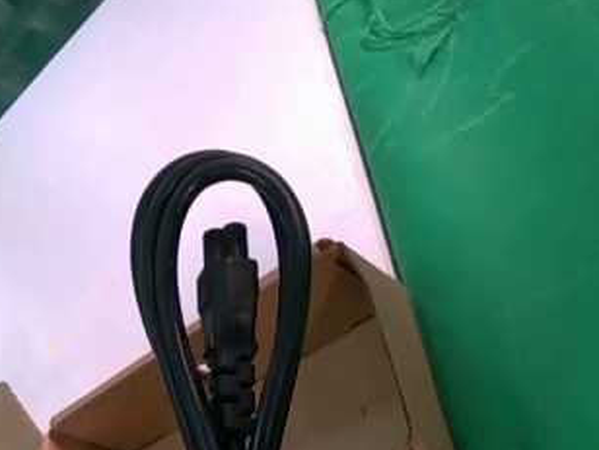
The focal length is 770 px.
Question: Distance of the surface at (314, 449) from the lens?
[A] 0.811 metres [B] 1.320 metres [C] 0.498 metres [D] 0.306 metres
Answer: D

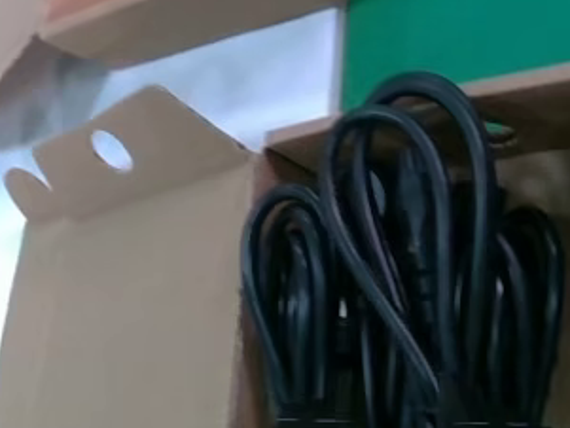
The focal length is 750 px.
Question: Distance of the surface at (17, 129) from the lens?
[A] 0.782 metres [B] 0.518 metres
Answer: B

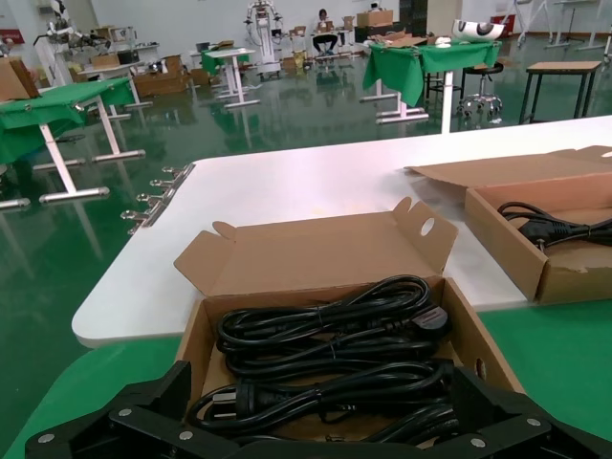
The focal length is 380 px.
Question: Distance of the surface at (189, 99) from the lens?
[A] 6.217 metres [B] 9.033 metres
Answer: A

